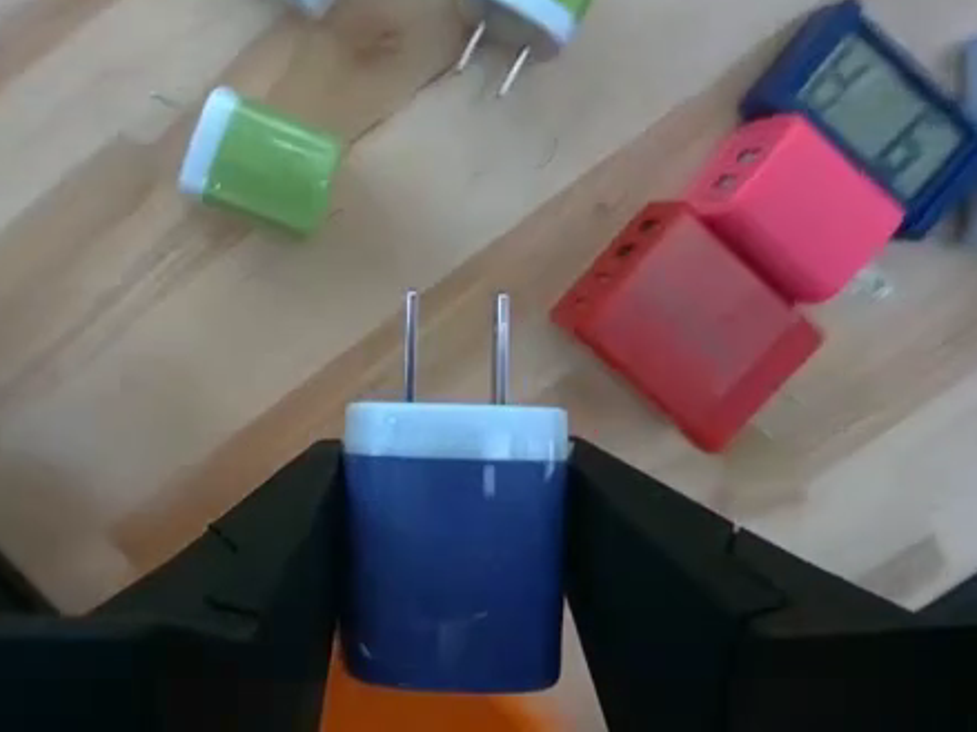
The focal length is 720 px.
**Question:** Planning a pinch grasp: is the red plug at (670, 308) narrower than the 2 centimeters finger gap? (Y/N)
**Answer:** N.

